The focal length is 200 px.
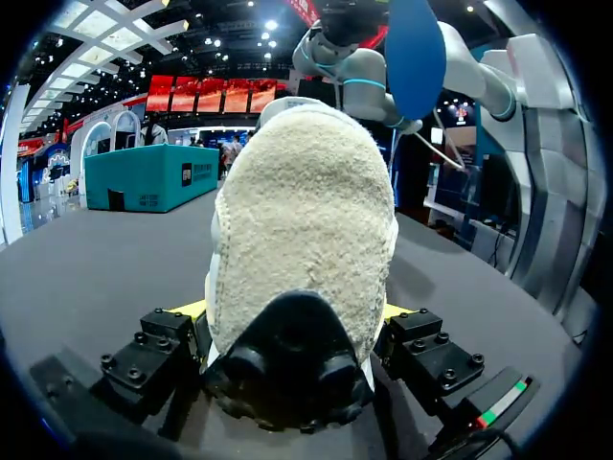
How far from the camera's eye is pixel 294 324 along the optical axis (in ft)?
0.16

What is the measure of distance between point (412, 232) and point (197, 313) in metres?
0.42

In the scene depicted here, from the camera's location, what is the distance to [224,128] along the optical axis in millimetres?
5766

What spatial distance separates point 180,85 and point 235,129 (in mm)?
2868

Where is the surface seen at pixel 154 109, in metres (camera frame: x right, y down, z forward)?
(-5.130, -4.226, 4.906)

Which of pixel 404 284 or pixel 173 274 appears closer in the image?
pixel 173 274

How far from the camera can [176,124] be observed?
5391 mm

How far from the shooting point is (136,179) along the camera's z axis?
316 mm

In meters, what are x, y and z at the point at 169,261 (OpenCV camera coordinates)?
(-0.144, 0.036, 0.191)

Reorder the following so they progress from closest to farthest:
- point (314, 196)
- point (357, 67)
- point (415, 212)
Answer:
point (314, 196), point (357, 67), point (415, 212)

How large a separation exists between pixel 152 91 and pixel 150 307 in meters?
8.46

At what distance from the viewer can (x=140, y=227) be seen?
0.27 metres

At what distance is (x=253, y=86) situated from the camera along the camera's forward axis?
539.1cm

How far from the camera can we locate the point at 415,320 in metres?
0.07

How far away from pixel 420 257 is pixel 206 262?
0.956 ft

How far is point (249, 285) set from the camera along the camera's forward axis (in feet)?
0.18

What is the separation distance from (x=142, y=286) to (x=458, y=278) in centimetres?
36.2

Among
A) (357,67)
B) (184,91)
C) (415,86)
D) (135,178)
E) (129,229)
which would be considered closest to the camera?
(415,86)

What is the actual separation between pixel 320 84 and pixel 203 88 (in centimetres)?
566.4

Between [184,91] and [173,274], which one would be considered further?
[184,91]

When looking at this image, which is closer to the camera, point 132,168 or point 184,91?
point 132,168

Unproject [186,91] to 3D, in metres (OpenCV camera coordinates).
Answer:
(-3.879, -4.721, 4.997)

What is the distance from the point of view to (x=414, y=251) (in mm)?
284
